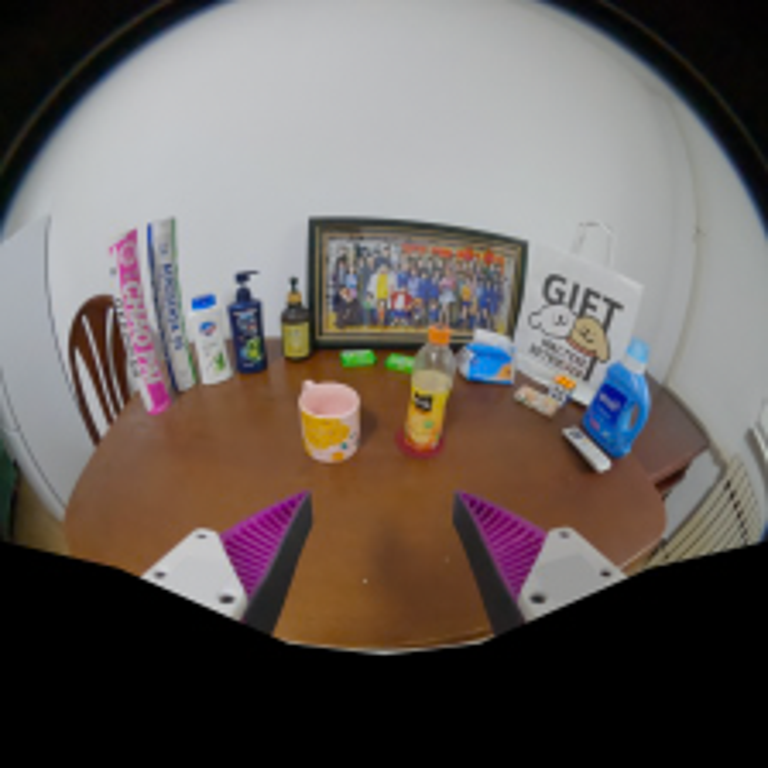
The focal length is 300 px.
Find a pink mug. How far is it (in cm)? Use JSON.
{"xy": [330, 420], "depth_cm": 41.9}
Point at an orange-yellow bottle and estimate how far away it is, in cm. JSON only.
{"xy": [430, 402], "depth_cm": 44.4}
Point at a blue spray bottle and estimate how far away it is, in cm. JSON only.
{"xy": [618, 406], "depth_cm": 47.9}
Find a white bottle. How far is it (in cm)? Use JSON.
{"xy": [207, 341], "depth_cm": 57.2}
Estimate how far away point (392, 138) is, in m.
0.611
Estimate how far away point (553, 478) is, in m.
0.451
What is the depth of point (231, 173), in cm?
58.2
